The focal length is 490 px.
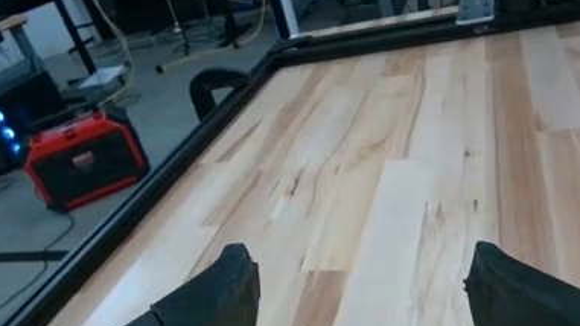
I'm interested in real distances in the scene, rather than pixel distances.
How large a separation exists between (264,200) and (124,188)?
241.5 centimetres

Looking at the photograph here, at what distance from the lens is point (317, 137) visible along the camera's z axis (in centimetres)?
54.2

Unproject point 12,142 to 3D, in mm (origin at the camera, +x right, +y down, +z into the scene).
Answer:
(-1791, -130, 3288)

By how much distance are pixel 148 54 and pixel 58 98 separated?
1.553 meters

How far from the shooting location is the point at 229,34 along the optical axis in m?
4.746

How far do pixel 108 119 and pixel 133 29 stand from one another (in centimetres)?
278.8

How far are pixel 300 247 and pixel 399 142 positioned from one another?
0.539 ft

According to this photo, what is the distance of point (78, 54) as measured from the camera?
4.688 metres

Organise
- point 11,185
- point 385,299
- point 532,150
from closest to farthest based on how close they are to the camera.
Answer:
point 385,299 < point 532,150 < point 11,185

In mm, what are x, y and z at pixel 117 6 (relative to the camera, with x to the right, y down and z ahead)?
(-1672, -1519, 4972)

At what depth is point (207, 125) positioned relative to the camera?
630mm

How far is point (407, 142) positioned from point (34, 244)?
2354mm

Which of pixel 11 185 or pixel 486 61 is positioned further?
pixel 11 185

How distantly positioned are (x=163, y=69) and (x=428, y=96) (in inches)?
168.07

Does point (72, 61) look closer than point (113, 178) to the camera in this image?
No

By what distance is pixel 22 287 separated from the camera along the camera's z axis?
207.4 centimetres

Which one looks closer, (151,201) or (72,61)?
(151,201)

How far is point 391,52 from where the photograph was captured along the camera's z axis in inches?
28.69

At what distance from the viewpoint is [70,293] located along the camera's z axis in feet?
1.324

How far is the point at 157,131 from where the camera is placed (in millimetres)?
3218

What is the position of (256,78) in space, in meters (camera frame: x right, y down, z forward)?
(-0.049, -0.125, 0.747)

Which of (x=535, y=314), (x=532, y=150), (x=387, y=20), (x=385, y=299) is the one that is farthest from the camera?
(x=387, y=20)

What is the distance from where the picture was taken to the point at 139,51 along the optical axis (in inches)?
202.23
